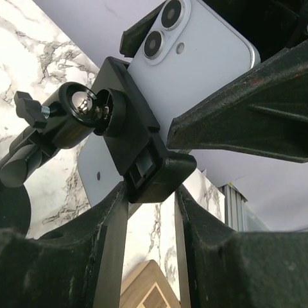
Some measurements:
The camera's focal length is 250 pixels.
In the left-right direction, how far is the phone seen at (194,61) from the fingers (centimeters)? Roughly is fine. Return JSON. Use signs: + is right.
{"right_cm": 2}

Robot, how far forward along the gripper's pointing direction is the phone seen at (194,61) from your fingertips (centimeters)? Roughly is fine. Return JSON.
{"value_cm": 3}

